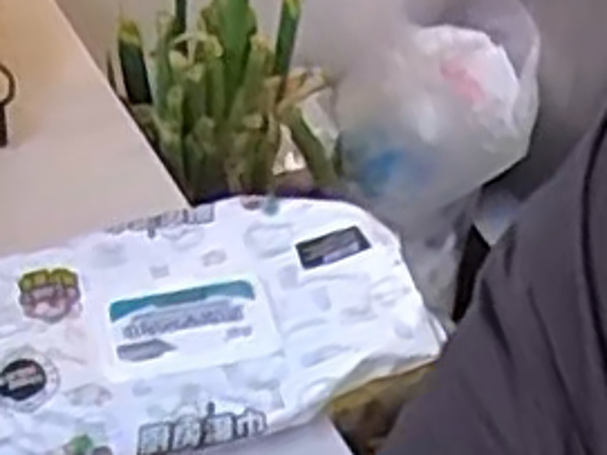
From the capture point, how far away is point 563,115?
1.080 metres

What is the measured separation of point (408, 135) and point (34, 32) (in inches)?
13.75

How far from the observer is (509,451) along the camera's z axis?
15.20 inches

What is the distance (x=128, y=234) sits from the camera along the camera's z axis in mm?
748

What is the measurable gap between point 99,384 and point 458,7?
23.94 inches

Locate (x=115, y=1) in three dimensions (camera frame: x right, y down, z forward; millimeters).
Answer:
(-155, -187, 1093)

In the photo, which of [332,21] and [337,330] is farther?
[332,21]

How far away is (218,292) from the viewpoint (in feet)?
2.399

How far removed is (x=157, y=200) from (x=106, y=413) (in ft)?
0.766

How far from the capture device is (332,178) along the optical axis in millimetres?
1173

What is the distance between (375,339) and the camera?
0.702 m

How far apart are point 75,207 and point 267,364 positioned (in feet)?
0.733

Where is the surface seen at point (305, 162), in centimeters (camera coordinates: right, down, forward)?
(0.2, -5.6, 115.9)

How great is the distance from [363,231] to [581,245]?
0.376m

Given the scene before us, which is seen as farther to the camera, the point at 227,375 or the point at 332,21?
the point at 332,21

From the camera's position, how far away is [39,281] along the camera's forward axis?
725 millimetres

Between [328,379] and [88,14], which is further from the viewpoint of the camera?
[88,14]

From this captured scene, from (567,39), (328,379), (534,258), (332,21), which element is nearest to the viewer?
(534,258)

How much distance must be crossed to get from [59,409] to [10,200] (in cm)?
21.2

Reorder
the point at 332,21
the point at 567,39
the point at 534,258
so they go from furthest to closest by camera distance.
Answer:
the point at 332,21 → the point at 567,39 → the point at 534,258

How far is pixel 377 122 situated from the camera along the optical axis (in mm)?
1146

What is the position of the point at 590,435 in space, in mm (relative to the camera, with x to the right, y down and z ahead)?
(78, 57, 383)

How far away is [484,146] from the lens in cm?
107.4
